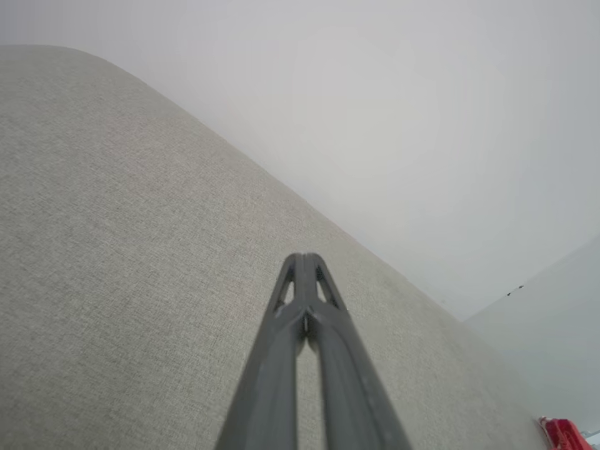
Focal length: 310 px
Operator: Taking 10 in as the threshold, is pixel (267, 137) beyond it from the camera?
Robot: yes
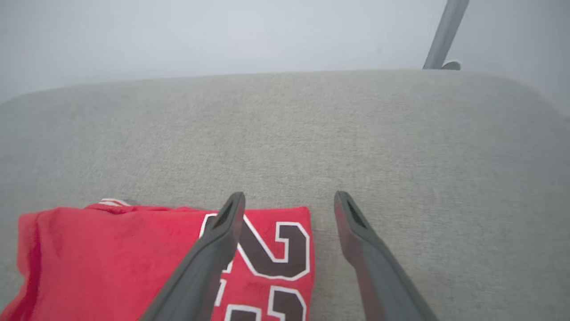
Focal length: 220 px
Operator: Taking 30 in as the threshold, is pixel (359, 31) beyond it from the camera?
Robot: no
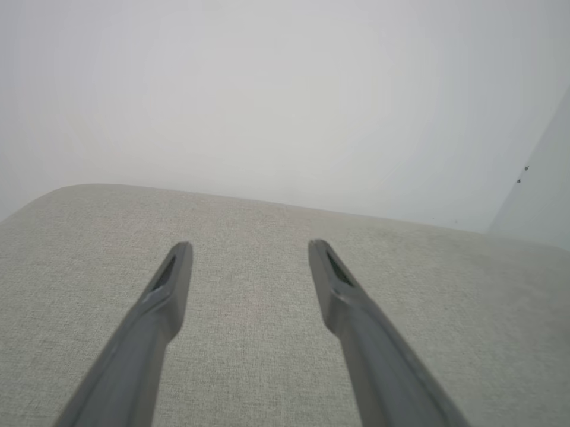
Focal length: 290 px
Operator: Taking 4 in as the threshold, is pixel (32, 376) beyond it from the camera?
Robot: yes
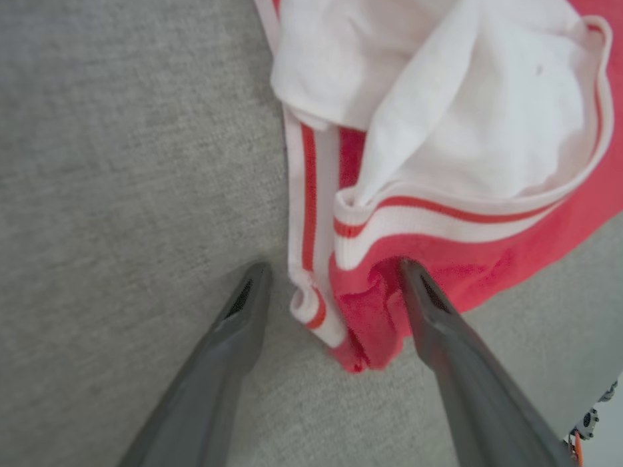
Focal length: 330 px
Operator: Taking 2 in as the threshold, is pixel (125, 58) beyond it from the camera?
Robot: yes
